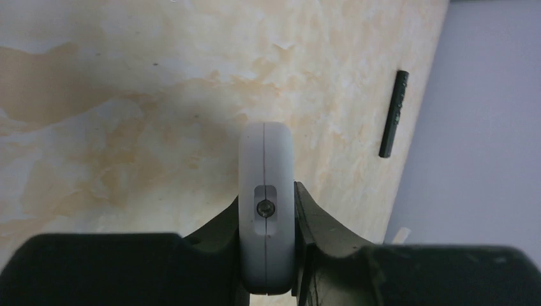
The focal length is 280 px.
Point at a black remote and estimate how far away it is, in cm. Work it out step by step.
Position in the image: (400, 82)
Endpoints: (384, 158), (403, 70)
Size in the image = sqrt((403 - 384)^2 + (158 - 70)^2) = 90 px
Real size ≈ 15.2 cm
Depth = focal length * real size / size in the image = 280 * 15.2 / 90 = 47.3 cm
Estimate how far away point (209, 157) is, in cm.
17.0
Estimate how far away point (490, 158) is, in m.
0.68
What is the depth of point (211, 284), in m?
0.05
